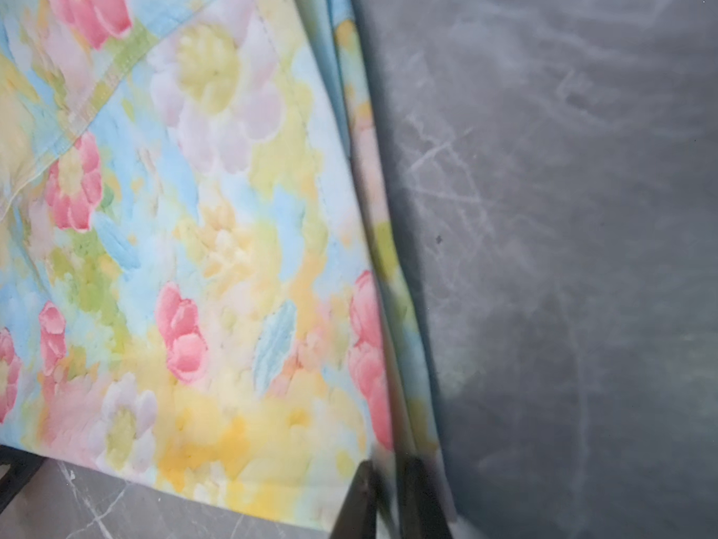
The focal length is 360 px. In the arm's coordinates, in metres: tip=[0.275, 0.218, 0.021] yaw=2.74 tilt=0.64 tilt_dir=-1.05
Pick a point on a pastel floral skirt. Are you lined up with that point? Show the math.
Pastel floral skirt: at (144, 208)
Where the gripper would land if lowered vertically: (386, 478)
Error right in the image ~ -0.104 m
Error up in the image ~ 0.070 m
Image right, in the arm's axes = (cos(yaw), sin(yaw)) = (cos(2.74), sin(2.74)) = (-0.920, 0.391)
Image up, in the arm's axes = (-sin(yaw), cos(yaw)) = (-0.391, -0.920)
Move = error right * image right + error up * image up = -0.104 * (-0.920, 0.391) + 0.070 * (-0.391, -0.920) = (0.068, -0.105) m
Target = tip + move = (0.275, 0.218) + (0.068, -0.105) = (0.343, 0.113) m
Distance to move = sqrt(0.068**2 + (-0.105)**2) = 0.125 m
Lined up (within 0.02 m)? 0.125 >= 0.02, so no
